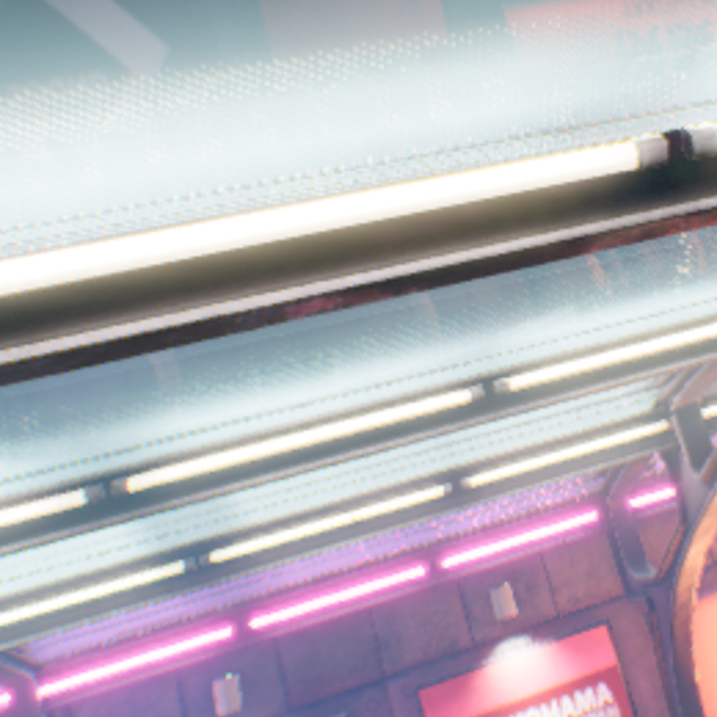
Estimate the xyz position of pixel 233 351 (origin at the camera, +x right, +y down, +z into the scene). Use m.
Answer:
(-4.26, -0.44, 34.52)

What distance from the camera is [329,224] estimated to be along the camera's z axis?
2.22m

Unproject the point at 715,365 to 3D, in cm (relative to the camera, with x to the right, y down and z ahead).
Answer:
(314, 7, 733)

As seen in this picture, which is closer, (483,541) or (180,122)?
(483,541)

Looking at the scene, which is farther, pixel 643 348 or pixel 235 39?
pixel 235 39

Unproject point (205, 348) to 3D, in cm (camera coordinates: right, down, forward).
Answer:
(-523, -56, 3456)

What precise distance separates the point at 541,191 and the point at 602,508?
9.86 meters

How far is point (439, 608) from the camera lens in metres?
12.3

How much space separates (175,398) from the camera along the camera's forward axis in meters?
34.4

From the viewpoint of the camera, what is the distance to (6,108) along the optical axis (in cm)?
1397

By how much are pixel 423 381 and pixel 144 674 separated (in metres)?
23.6

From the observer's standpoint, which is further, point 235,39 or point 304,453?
point 235,39

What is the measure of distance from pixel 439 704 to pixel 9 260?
11.0 metres

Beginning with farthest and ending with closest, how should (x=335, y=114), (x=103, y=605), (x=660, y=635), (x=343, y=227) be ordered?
(x=335, y=114) → (x=660, y=635) → (x=103, y=605) → (x=343, y=227)

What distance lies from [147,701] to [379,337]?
23.3 metres

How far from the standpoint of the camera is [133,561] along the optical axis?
855cm

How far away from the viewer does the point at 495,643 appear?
12.2 m

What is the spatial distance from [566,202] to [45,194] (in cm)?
1779

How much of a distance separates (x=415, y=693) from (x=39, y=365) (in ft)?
35.3

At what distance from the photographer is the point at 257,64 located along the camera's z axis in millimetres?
13933

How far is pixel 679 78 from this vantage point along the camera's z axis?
19.5m

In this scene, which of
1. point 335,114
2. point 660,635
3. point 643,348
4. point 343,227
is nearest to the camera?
point 343,227

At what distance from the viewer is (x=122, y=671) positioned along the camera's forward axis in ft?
37.2
